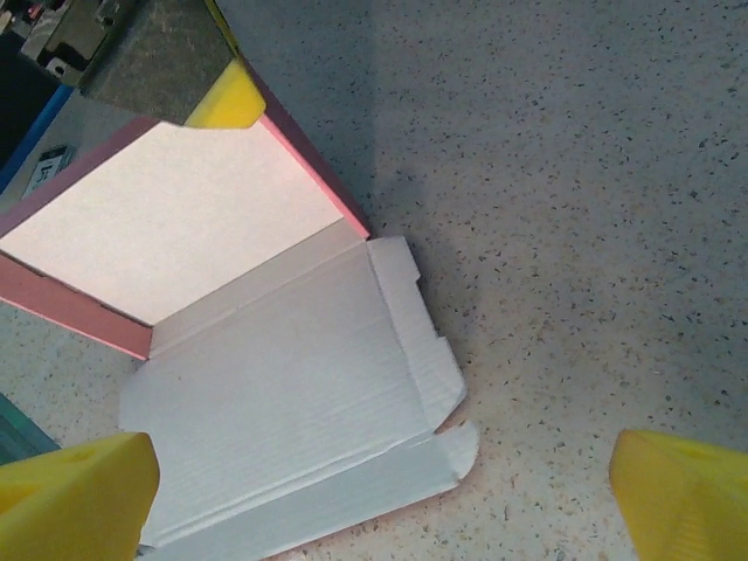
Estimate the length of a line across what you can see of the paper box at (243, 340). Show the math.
Actual size ≈ 24.0 cm
Opposite edges: (123, 129), (348, 525)
Size in pixels = √((348 - 123)² + (525 - 129)²) = 455 px
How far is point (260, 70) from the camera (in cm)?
43.9
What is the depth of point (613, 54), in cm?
28.4
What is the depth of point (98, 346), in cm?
37.4
